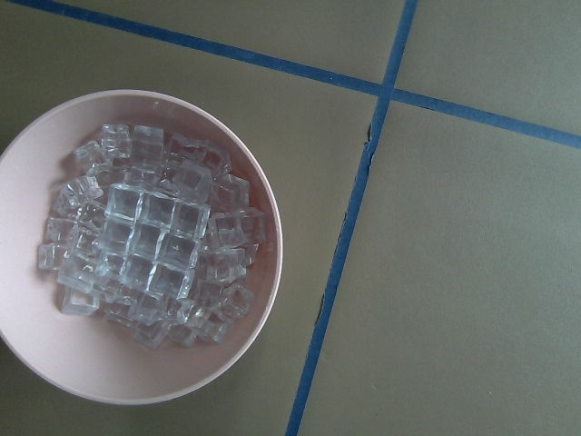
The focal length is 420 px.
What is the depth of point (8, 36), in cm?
36.5
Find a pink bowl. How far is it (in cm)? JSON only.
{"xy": [87, 356], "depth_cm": 30.5}
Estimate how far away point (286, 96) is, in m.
0.35
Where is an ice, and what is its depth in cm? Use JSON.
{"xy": [77, 303], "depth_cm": 31.9}
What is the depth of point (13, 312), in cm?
28.7
